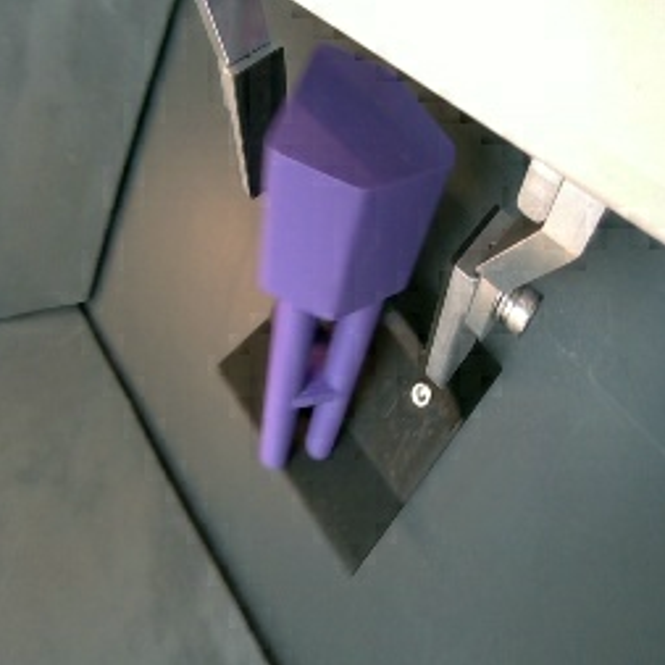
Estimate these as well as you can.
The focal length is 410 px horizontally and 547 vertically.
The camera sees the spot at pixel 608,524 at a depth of 18.4 cm.
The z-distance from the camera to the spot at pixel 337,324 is 17.0 cm.
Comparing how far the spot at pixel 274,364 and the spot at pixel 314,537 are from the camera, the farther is the spot at pixel 314,537.
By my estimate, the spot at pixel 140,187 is 33.2 cm from the camera.
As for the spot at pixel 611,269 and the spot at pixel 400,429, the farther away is the spot at pixel 400,429.
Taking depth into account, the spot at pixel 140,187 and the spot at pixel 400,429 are 25.7 cm apart.
